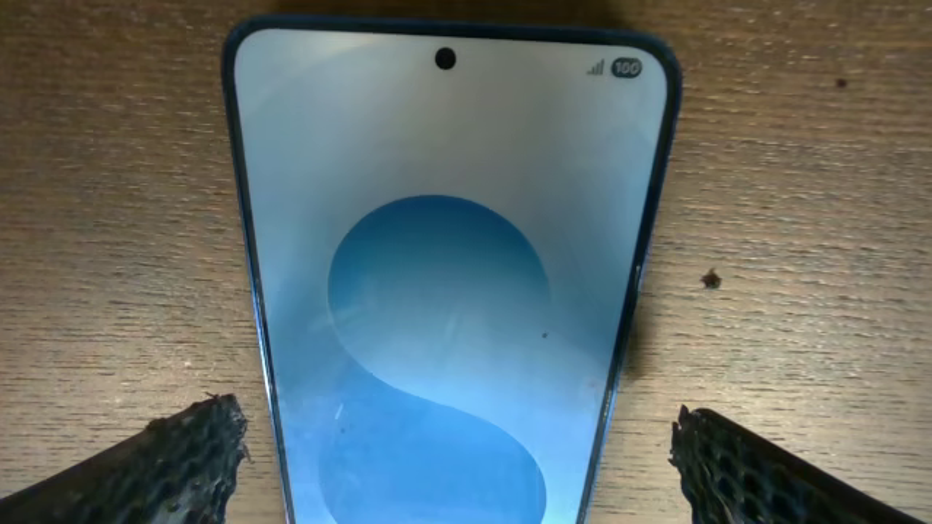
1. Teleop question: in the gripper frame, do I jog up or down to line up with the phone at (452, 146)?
up
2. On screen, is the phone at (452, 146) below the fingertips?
nope
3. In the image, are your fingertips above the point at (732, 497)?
yep
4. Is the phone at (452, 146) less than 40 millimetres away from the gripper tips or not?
nope
